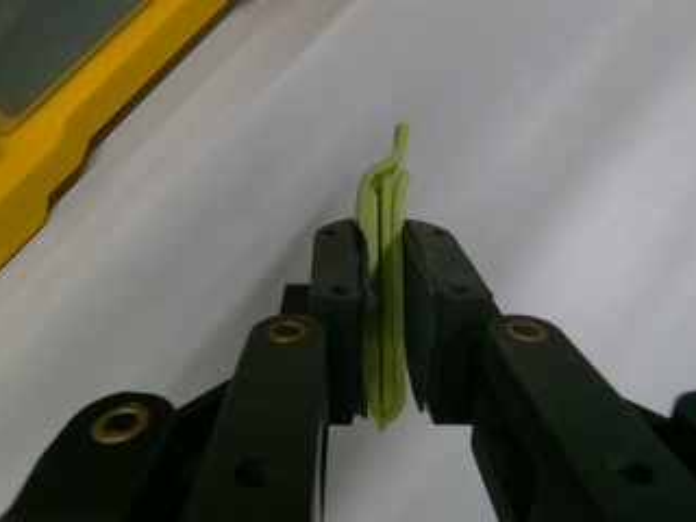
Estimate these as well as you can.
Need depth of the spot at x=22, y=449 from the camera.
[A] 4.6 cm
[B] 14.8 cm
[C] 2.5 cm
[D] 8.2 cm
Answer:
B
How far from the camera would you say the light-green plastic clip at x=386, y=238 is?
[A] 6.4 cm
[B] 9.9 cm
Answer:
B
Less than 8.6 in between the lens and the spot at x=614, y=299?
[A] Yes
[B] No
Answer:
A
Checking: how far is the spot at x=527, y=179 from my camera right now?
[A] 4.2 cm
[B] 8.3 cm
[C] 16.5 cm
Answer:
C
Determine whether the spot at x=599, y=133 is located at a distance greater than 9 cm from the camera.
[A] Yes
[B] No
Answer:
A
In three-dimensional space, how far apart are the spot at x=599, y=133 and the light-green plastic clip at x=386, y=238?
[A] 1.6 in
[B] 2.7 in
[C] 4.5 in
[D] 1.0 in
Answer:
C
